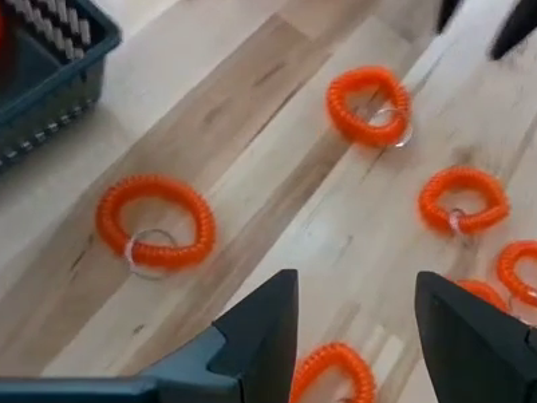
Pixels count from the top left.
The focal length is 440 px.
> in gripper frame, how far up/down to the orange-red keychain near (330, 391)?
9.9 cm down
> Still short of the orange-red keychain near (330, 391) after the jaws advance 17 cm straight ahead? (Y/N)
N
